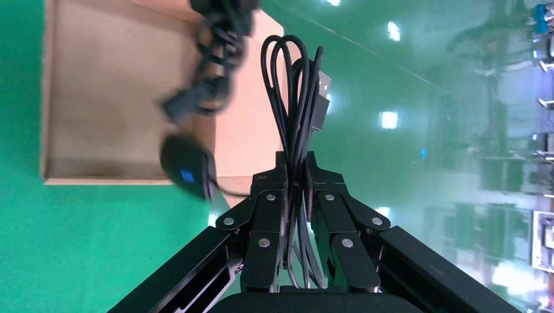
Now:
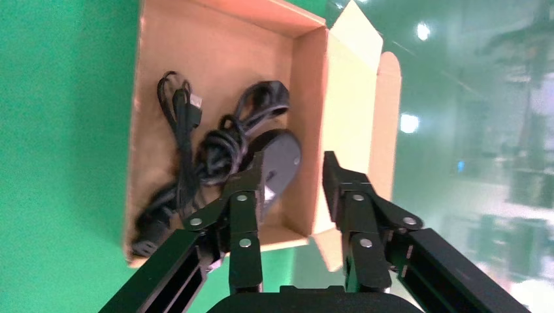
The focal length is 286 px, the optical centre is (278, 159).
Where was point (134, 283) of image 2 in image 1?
on the gripper
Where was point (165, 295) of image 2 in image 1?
on the gripper
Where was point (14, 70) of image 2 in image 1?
out of view
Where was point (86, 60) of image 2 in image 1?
out of view
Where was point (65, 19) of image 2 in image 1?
out of view
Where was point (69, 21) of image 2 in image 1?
out of view
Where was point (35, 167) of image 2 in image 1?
out of view
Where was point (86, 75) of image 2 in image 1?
out of view
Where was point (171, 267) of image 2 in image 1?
on the gripper
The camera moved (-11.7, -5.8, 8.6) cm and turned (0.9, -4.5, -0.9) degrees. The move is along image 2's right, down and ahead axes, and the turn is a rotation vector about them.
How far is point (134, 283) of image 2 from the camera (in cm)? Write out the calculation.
Match in image 1: it moves with the camera, so can't triangulate
Depth by eye: about 7.9 cm
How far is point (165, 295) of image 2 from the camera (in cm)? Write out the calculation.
Match in image 1: it moves with the camera, so can't triangulate
Depth by eye: about 8.2 cm
